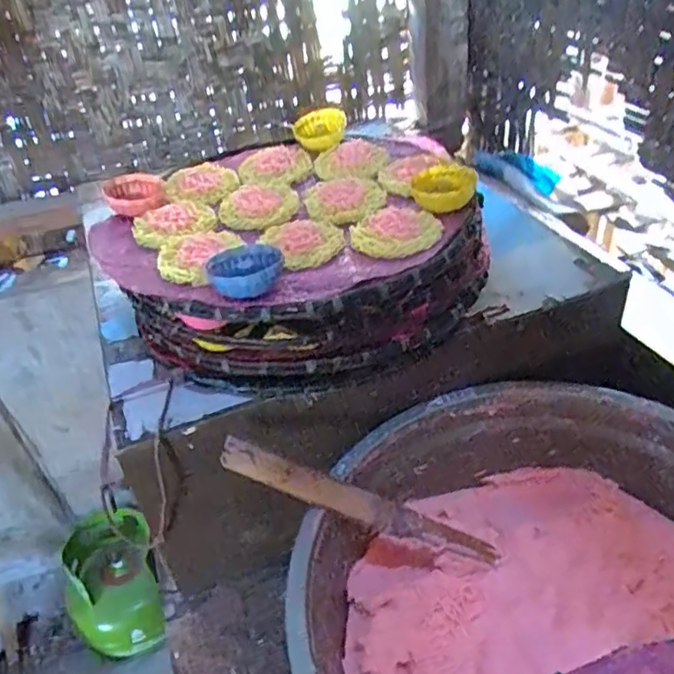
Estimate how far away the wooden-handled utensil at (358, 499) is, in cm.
52.6
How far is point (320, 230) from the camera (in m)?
0.554
